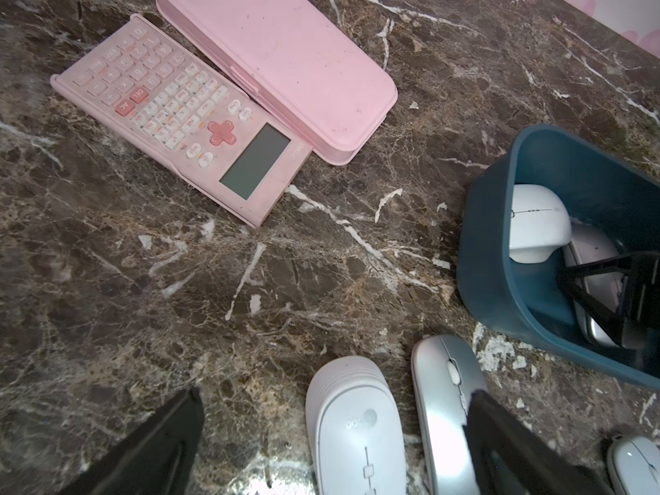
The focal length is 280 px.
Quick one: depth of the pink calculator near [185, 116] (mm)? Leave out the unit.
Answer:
198
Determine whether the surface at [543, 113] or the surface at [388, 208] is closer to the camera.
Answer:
surface at [388, 208]
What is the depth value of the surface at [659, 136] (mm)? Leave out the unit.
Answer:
379
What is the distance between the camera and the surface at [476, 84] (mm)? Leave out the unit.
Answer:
310
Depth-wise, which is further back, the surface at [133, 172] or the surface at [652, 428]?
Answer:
surface at [652, 428]
